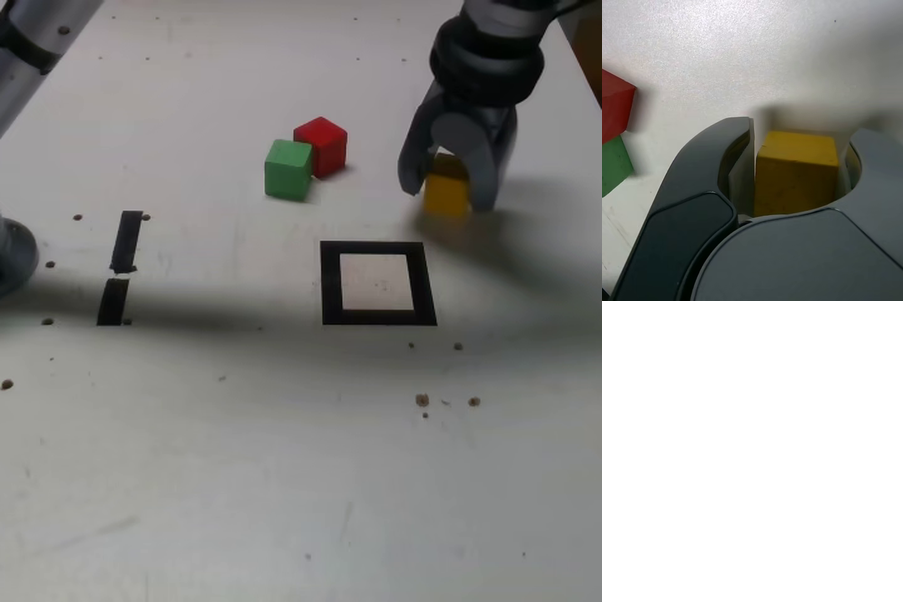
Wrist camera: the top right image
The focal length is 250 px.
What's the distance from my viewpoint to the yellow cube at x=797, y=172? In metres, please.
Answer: 0.117 metres, roughly.
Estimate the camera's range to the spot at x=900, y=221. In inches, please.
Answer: The camera is 2.4 inches from the spot at x=900, y=221.
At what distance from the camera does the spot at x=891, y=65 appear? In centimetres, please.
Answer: Around 14.3 centimetres.
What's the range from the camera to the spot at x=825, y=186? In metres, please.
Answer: I'd estimate 0.116 metres.
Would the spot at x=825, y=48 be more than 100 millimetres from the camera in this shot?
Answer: yep
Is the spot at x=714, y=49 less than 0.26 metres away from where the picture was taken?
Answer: yep
